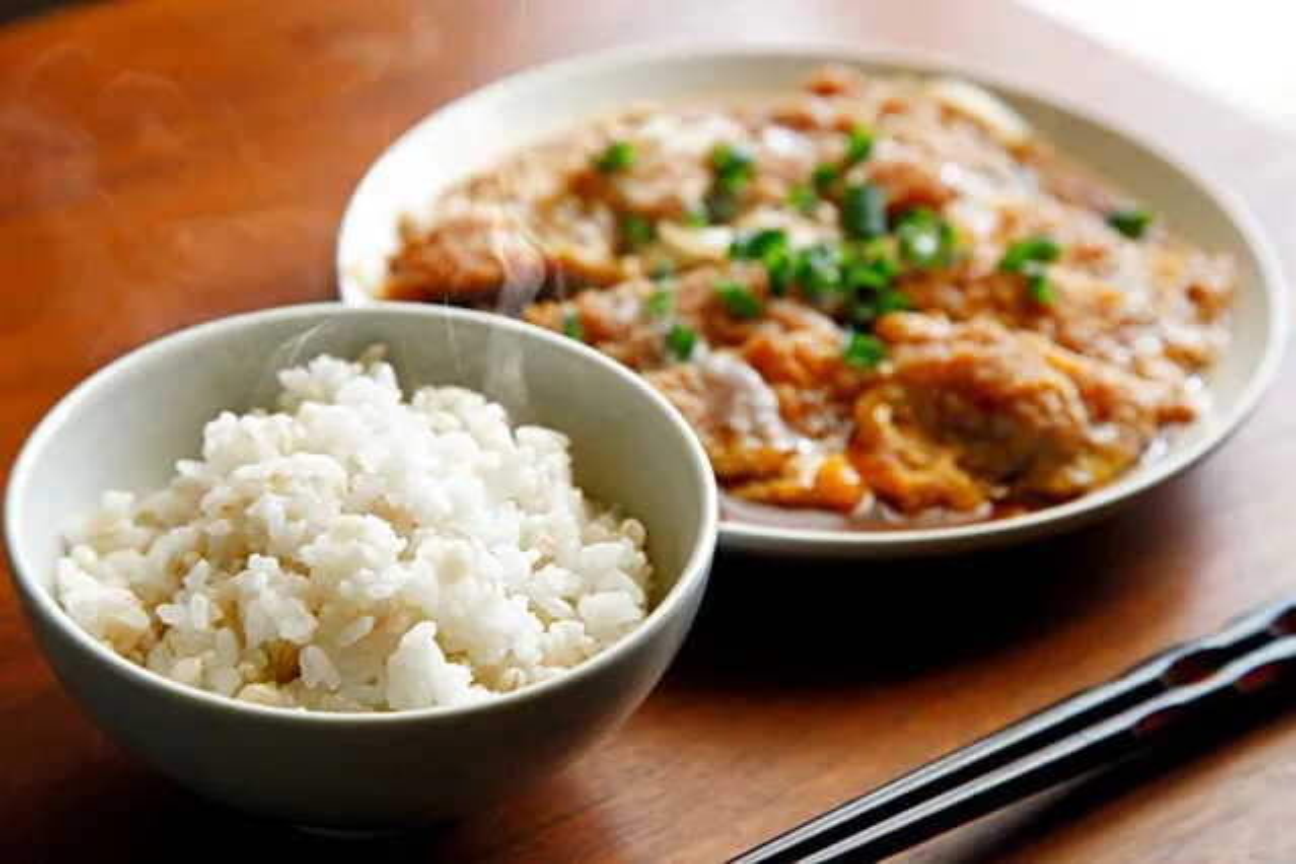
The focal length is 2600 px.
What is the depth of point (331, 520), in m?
0.434
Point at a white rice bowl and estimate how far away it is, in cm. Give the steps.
Pixel: (362, 552)
Edges: (61, 564), (641, 544)
Apparent span = √((641 − 61)² + (564 − 544)²) = 580 px
Real span ≈ 9.8 cm
Distance = focal length × real span / apparent span = 2600 × 9.8 / 580 = 43.9 cm
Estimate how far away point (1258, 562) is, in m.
0.542
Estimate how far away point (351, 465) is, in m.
0.452
